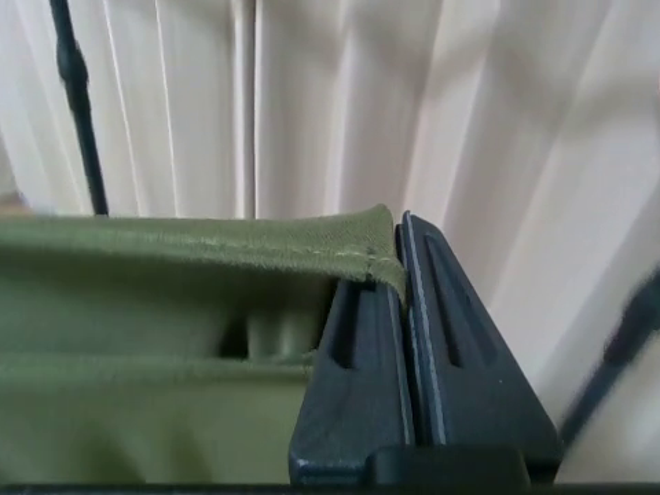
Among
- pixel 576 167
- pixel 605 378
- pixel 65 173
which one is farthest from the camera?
pixel 65 173

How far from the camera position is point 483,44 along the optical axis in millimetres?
544

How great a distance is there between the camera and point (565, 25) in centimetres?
46.8

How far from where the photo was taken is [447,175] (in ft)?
2.172

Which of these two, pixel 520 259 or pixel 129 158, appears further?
pixel 129 158

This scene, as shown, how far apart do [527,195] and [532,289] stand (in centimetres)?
16.7

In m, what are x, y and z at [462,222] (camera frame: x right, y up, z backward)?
(0.202, 0.039, -0.670)

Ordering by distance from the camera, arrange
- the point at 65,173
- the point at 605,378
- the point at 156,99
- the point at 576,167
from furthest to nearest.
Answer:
the point at 65,173 → the point at 156,99 → the point at 576,167 → the point at 605,378

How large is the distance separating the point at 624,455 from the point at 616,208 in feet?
1.179

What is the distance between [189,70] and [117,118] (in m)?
0.239

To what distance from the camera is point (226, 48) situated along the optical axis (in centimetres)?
72.1

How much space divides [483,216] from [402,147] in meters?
0.155

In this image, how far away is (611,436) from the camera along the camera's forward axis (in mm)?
619

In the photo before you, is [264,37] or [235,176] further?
[235,176]

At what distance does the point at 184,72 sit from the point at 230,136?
0.422 ft

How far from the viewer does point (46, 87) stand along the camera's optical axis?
37.22 inches

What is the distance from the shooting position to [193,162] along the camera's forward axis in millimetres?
837

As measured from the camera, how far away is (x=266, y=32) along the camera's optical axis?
629mm

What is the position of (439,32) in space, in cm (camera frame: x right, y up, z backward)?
(14.1, 27.6, -56.3)

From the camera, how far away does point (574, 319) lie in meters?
0.657

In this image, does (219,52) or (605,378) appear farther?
(219,52)

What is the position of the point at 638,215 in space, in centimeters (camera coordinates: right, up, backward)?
(39.0, 4.1, -53.7)

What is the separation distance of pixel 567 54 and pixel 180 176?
0.672 meters
